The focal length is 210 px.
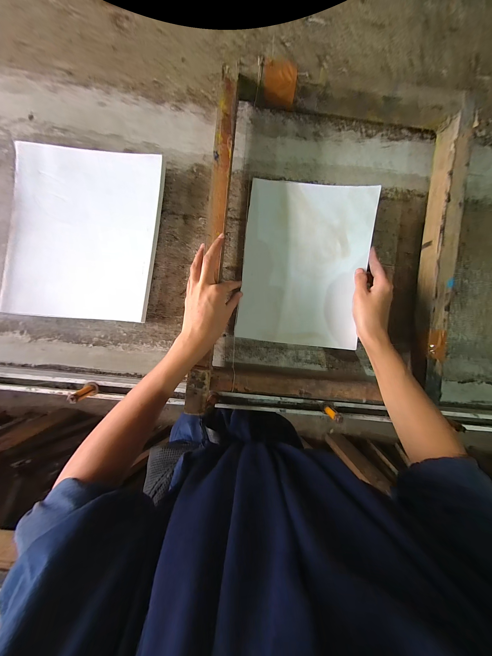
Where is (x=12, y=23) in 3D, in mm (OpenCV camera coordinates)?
(-388, -507, 345)

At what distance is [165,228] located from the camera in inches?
14.05

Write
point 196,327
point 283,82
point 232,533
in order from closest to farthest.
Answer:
point 232,533
point 196,327
point 283,82

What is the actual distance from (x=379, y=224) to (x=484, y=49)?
37.9 cm

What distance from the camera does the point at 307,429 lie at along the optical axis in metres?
1.292

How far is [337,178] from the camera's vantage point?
1.219 feet

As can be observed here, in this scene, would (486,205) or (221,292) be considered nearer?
(221,292)

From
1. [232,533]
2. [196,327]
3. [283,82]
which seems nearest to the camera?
[232,533]

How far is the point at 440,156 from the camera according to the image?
13.91 inches

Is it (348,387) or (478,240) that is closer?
(348,387)

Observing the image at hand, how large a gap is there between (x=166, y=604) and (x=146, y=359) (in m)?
0.289

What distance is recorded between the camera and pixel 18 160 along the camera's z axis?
329 millimetres

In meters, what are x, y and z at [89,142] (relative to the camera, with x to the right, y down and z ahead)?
(-0.265, -0.314, 0.351)

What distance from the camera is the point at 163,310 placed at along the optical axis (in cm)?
36.1

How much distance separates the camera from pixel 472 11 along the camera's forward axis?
382 millimetres

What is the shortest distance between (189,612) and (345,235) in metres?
0.440

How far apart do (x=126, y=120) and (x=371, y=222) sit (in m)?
0.446

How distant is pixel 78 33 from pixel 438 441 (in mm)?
840

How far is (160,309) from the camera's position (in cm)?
36.1

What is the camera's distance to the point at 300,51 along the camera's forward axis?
14.46 inches

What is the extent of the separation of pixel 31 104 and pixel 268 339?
0.559 metres

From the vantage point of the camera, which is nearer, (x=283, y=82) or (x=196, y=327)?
(x=196, y=327)

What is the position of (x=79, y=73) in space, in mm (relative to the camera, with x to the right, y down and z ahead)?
(-280, -428, 349)
